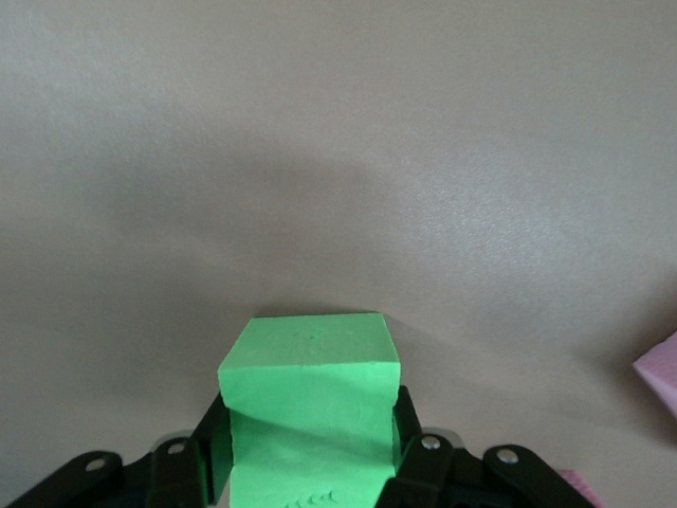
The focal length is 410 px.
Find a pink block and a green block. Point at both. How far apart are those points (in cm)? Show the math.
Pink block: pixel (657, 365), depth ≈ 18.4 cm
Green block: pixel (309, 383), depth ≈ 13.3 cm
Gap across the image ≈ 15.4 cm
Depth gap = 18.4 - 13.3 = 5.1 cm
Total distance = √(gap across the image² + depth gap²) = √(15.4² + 5.1²) = 16.2 cm
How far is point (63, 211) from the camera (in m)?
0.18
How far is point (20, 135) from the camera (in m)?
0.18
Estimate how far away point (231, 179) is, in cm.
18.3
